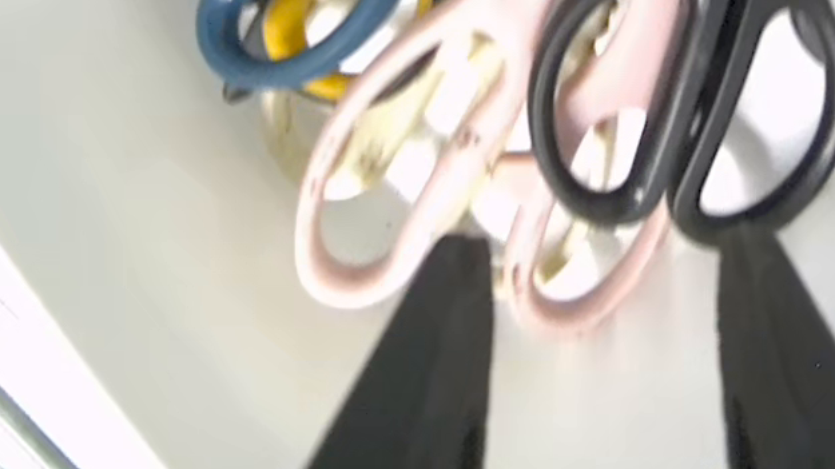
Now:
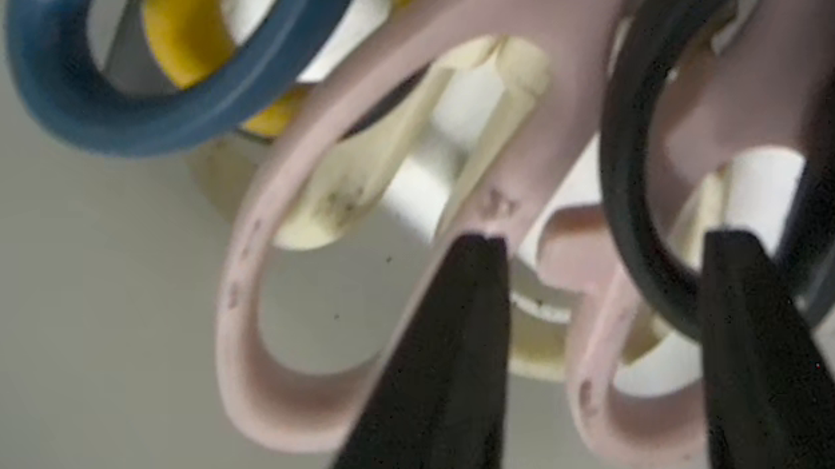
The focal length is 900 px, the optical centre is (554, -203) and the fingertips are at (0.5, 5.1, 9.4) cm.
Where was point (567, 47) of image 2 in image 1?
[513, 41]
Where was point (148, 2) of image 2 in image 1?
[267, 18]
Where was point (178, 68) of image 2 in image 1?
[279, 53]
